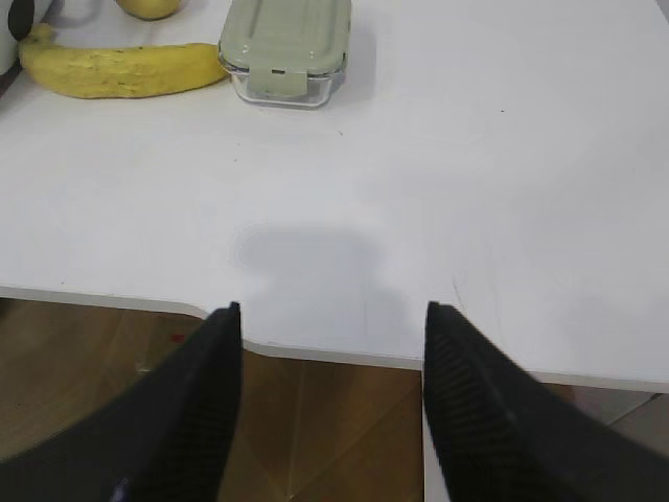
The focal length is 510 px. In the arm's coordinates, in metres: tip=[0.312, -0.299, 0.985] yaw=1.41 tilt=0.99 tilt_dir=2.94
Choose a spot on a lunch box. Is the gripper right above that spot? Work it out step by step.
Lunch box: pixel (284, 48)
Going straight down, the gripper lands at: (305, 470)
Offset right in the picture ≈ -0.023 m
Offset up in the picture ≈ 0.306 m
Picture right, in the arm's axes = (cos(yaw), sin(yaw)) = (cos(1.41), sin(1.41)) = (0.160, 0.987)
Picture up, in the arm's axes = (-sin(yaw), cos(yaw)) = (-0.987, 0.160)
Move = offset right × picture right + offset up × picture up = -0.023 × (0.160, 0.987) + 0.306 × (-0.987, 0.160) = (-0.306, 0.026) m
New position = tip + move = (0.312, -0.299) + (-0.306, 0.026) = (0.006, -0.273) m
Length of the move = √((-0.306)² + 0.026²) = 0.307 m
Lined up (within 0.02 m)? 0.307 ≥ 0.02, so no
